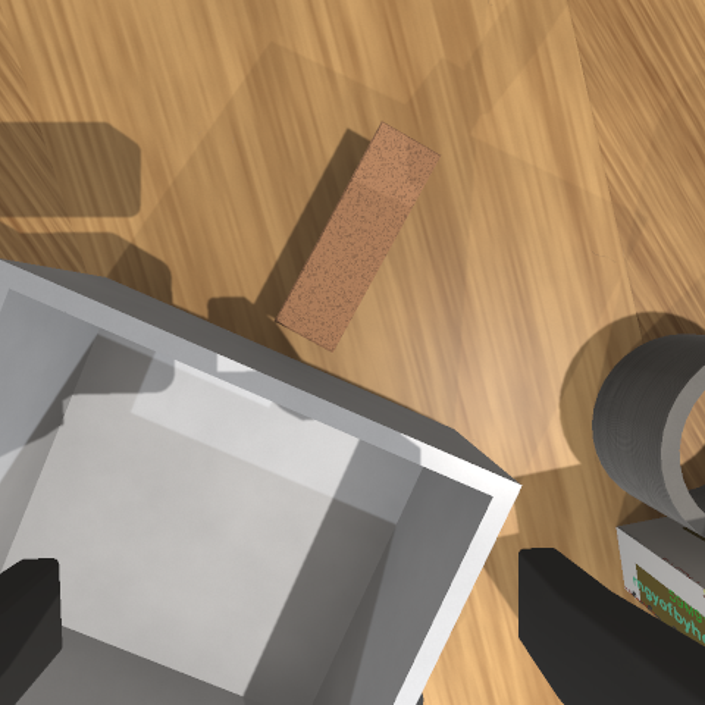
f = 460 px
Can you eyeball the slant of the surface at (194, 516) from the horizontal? approx. 0°
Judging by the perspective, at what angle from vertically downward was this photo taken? approx. 7°
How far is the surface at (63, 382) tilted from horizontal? approx. 90°
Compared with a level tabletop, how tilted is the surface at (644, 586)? approx. 90°
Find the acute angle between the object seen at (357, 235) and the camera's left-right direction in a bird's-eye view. approx. 61°
